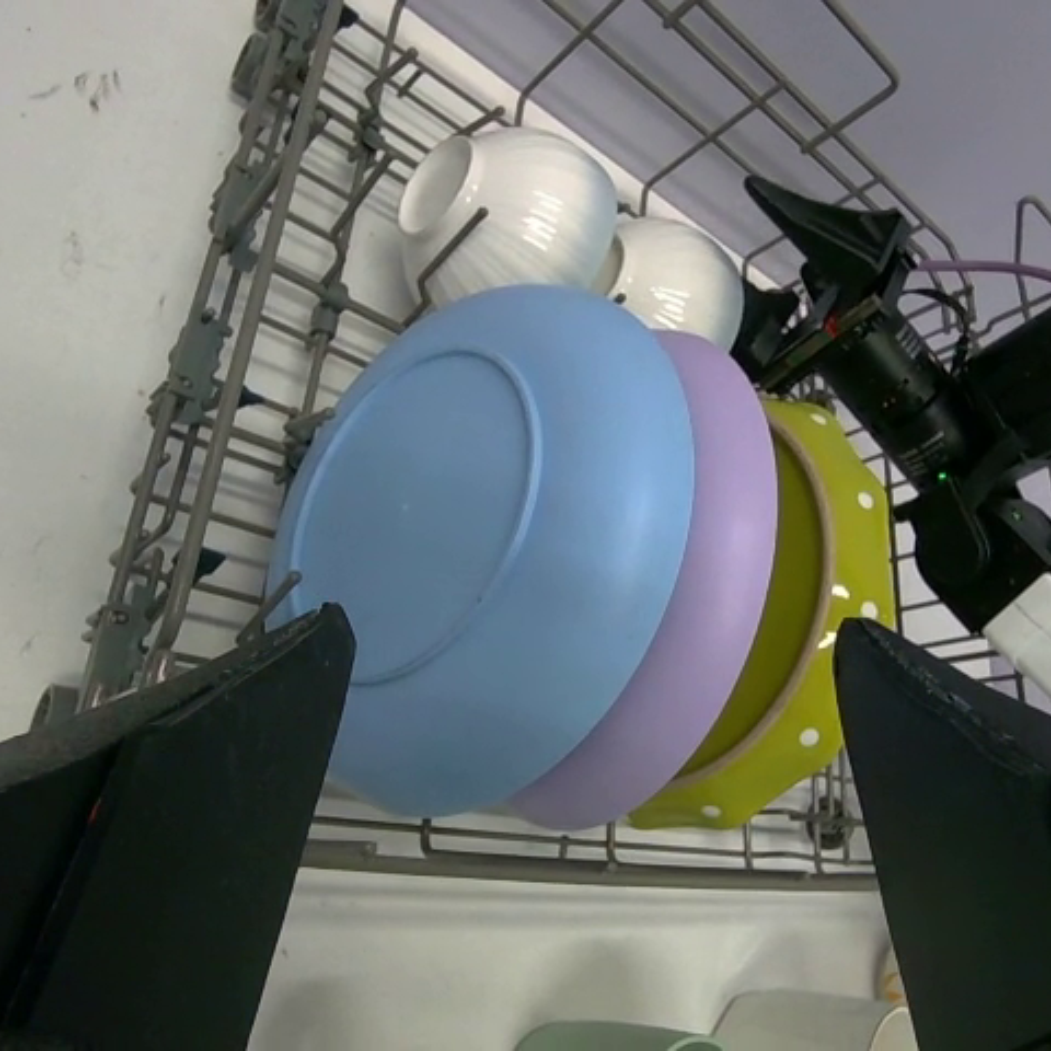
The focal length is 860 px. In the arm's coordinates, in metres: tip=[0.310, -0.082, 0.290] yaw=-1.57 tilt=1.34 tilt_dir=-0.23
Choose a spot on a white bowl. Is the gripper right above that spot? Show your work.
White bowl: at (550, 198)
Where the gripper would land: (128, 753)
Offset right in the picture ≈ 0.093 m
Offset up in the picture ≈ 0.249 m
Picture right, in the arm's axes = (cos(yaw), sin(yaw)) = (cos(-1.57), sin(-1.57)) = (0.001, -1.000)
Picture up, in the arm's axes = (-sin(yaw), cos(yaw)) = (1.000, 0.001)
Move = offset right * picture right + offset up * picture up = 0.093 * (0.001, -1.000) + 0.249 * (1.000, 0.001) = (0.249, -0.093) m
Goal = tip + move = (0.310, -0.082) + (0.249, -0.093) = (0.559, -0.175) m
Distance to move = sqrt(0.249^2 + (-0.093)^2) = 0.266 m
Lined up (within 0.02 m)? 0.266 >= 0.02, so no
